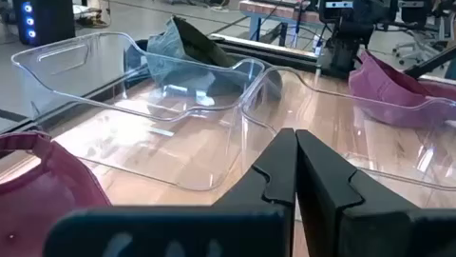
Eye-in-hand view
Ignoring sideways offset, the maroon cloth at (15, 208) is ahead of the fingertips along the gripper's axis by 3.9 in.
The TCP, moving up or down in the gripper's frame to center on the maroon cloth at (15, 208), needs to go 4.5 in down.
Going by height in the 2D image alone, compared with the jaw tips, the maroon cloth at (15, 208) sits lower.
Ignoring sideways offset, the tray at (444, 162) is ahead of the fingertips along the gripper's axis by 11.1 in.
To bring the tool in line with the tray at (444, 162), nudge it right.
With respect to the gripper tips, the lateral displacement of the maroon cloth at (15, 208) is 8.4 in left.
